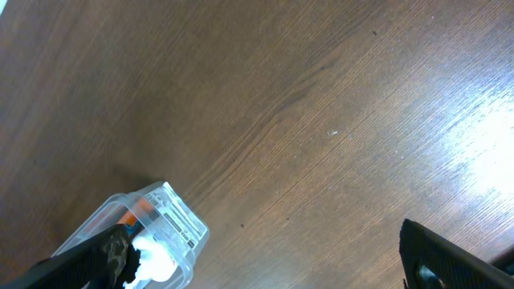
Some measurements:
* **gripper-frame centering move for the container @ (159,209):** left: 12.4 cm and down: 14.6 cm
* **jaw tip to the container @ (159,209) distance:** 27.4 cm
